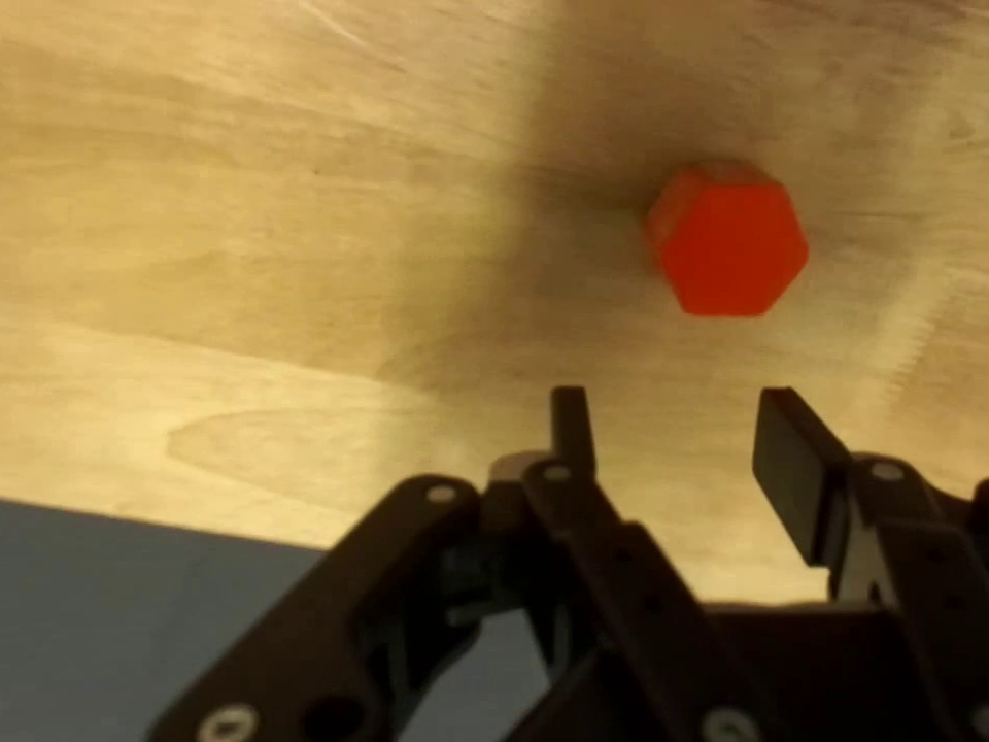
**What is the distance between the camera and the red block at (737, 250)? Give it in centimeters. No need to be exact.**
Approx. 18 centimeters.

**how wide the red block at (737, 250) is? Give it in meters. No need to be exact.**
Approx. 0.03 meters.

